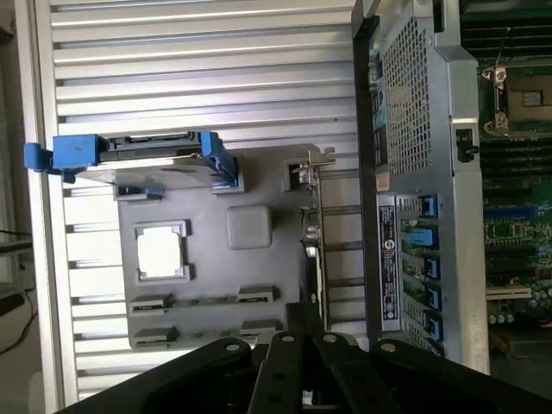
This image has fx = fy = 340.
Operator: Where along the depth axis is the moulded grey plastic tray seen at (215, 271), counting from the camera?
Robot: 36.1 cm
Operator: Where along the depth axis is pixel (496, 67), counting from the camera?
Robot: 34.5 cm
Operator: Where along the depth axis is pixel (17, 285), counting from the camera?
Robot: 112.2 cm
